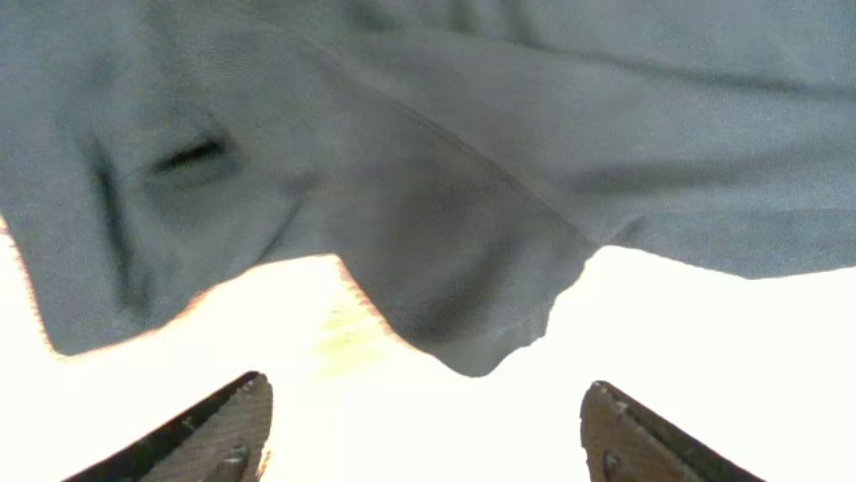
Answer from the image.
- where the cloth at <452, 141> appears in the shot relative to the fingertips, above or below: above
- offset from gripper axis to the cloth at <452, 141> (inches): 0.4 right, then 1.1 up
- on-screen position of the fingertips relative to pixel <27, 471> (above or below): above
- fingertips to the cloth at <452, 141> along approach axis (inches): 4.7
